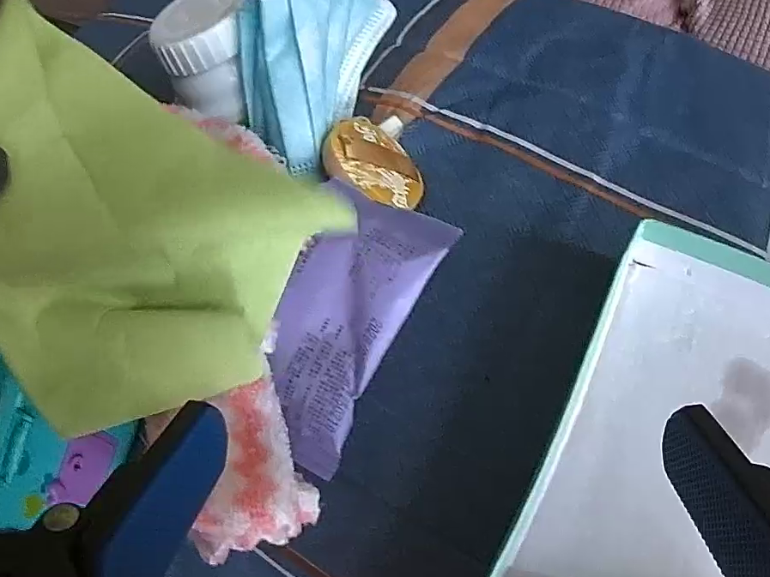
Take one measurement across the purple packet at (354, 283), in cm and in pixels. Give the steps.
Physical size ≈ 8.6 cm
Edge pixels: (284, 416), (395, 208)
Size in the image = √((395 - 284)² + (416 - 208)²) = 236 px
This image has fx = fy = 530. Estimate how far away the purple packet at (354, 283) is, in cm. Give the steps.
Distance = focal length × physical size / size in the image = 530 × 8.6 / 236 = 19.3 cm
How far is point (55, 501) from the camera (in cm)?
14.6
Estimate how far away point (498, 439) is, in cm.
18.9
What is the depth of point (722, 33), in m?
0.34
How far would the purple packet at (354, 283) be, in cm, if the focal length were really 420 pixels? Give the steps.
Distance = focal length × physical size / size in the image = 420 × 8.6 / 236 = 15.3 cm
